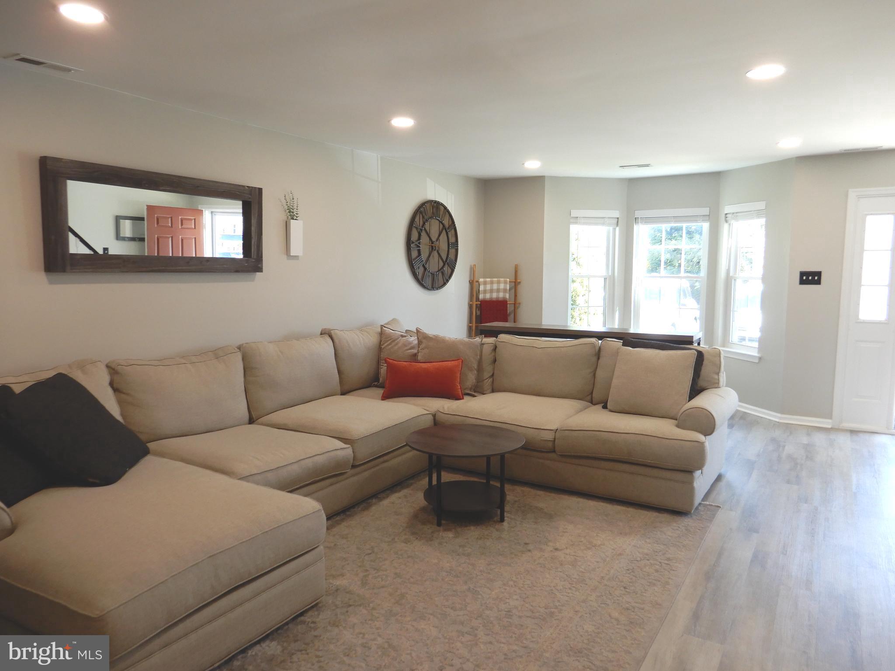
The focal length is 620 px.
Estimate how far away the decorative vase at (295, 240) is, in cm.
477.5
